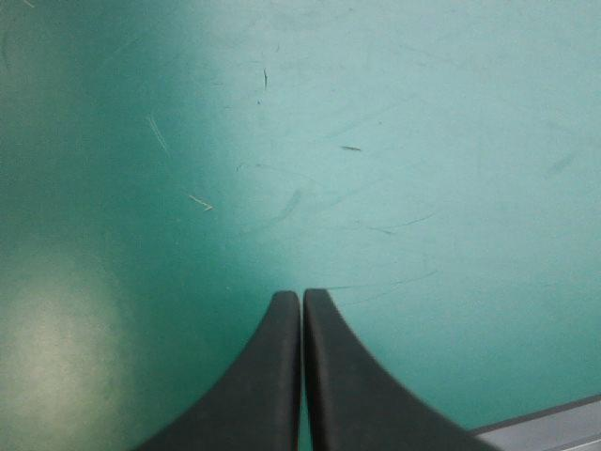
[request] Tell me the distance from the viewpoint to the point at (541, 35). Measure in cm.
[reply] 22.6 centimeters.
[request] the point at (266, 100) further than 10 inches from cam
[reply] No.
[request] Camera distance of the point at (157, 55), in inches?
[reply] 8.1 inches.
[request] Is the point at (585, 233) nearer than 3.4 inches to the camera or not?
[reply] No.
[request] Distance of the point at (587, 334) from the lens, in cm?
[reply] 20.5 centimeters.
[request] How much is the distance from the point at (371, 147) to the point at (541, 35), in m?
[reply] 0.102 meters.
